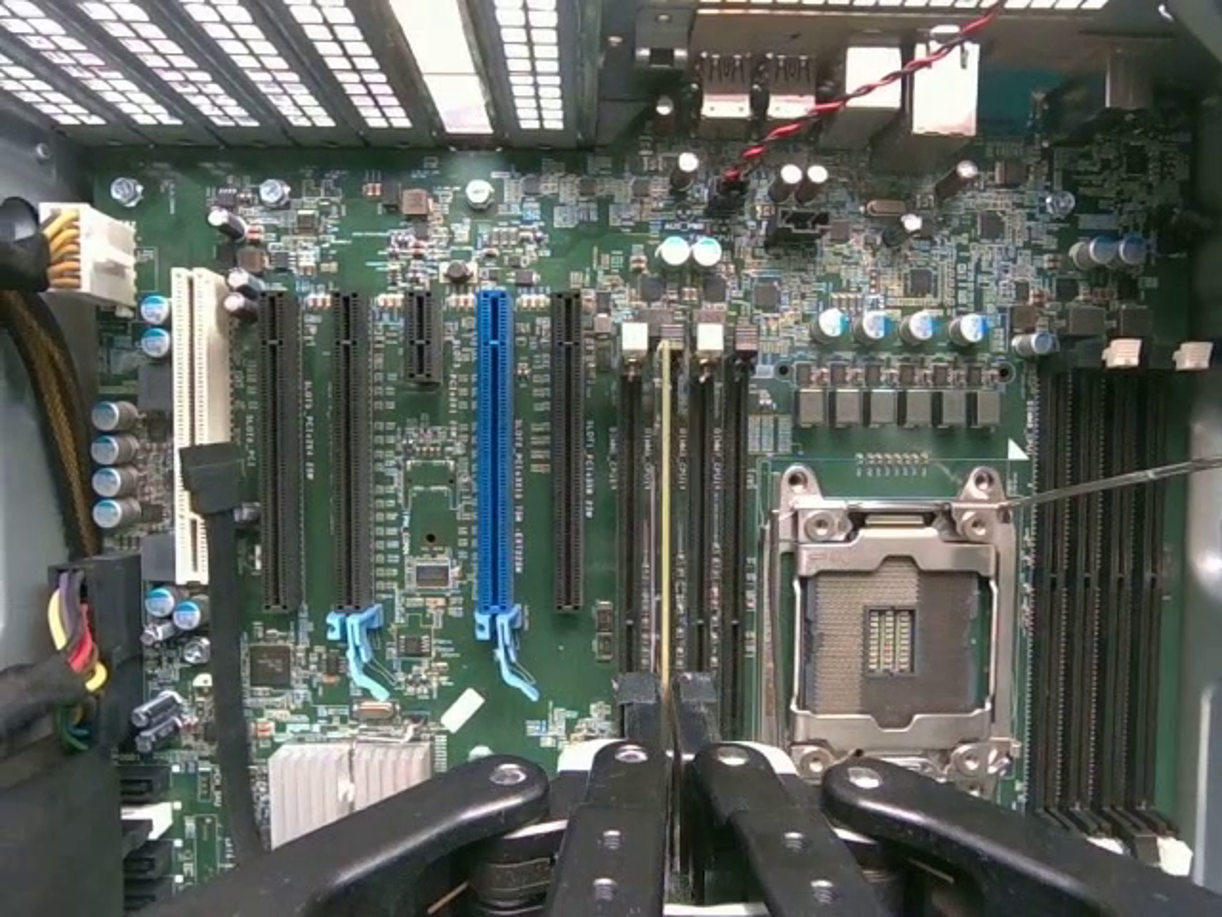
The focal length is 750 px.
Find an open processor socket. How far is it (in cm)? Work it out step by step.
Pixel: (894, 621)
Edge pixels: (793, 630), (1014, 630)
Size in pixels = 1014 - 793 = 221 px
Actual size ≈ 6.8 cm
Depth = focal length × actual size / size in pixels = 750 × 6.8 / 221 = 23.1 cm
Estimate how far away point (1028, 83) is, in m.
0.211
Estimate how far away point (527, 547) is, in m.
0.222
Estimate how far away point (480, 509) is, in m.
0.214
